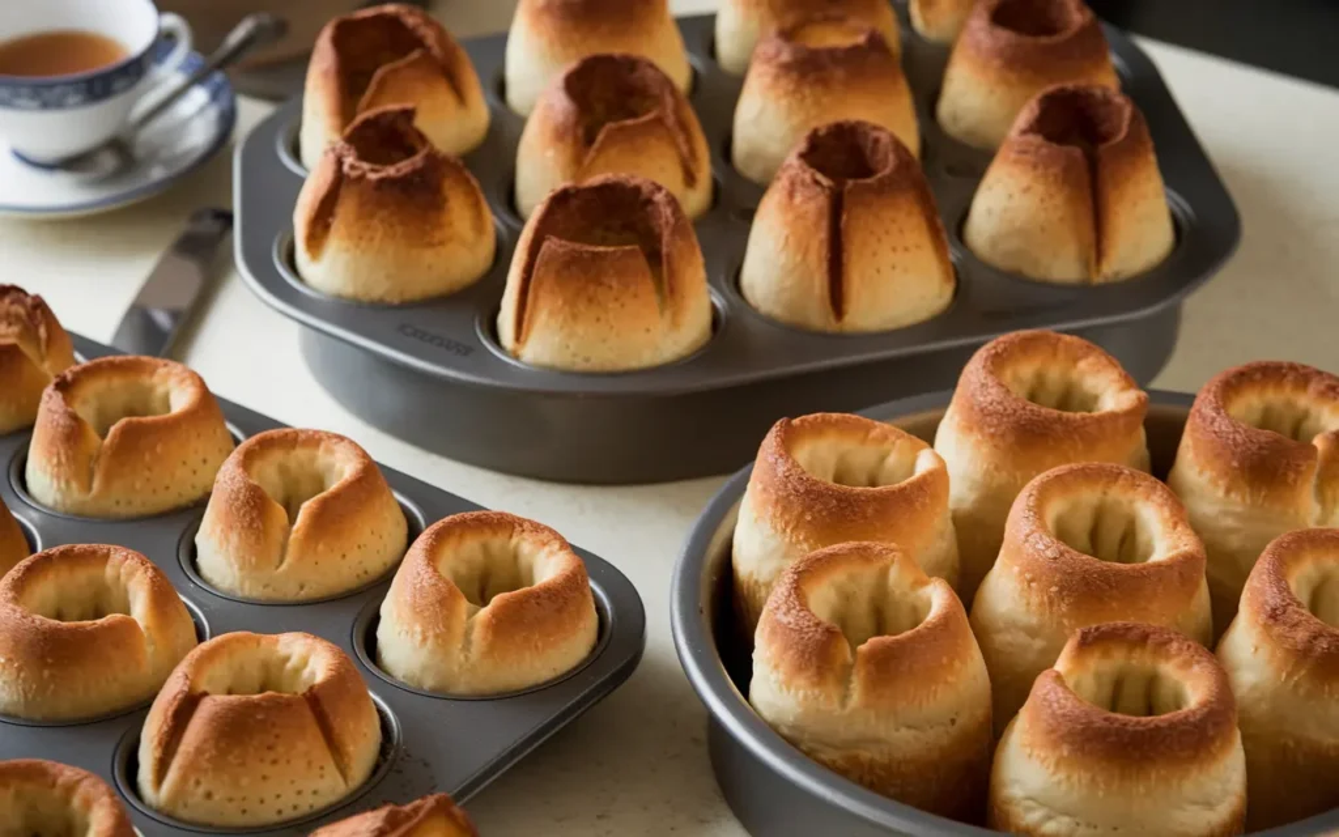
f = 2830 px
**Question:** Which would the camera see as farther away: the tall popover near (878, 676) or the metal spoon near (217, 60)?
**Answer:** As for the tall popover near (878, 676) and the metal spoon near (217, 60), the farther away is the metal spoon.

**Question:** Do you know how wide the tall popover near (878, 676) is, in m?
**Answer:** The physical width of the tall popover near (878, 676) comes out to 0.061 meters.

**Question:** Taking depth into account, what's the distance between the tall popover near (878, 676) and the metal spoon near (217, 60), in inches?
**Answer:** Straight-line distance, the tall popover near (878, 676) to the metal spoon near (217, 60): 22.1 inches.

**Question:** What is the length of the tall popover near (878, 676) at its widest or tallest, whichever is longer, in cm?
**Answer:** Judging from the image, the tall popover near (878, 676) is about 8.7 centimeters long.

